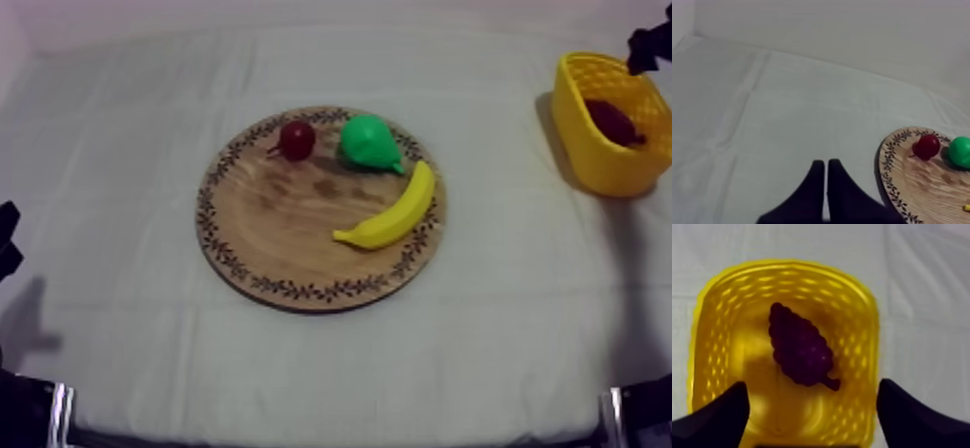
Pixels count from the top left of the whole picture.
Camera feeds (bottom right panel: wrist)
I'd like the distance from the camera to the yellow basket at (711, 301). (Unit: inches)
approx. 7.8 inches
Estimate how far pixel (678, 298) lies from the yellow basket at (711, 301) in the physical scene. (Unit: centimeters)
approx. 13.3 centimeters
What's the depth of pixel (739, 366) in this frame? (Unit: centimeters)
approx. 28.2 centimeters
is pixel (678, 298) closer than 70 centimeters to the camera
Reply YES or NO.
YES
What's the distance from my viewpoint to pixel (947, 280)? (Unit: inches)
approx. 14.4 inches
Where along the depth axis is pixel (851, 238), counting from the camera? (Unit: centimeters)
approx. 34.0 centimeters
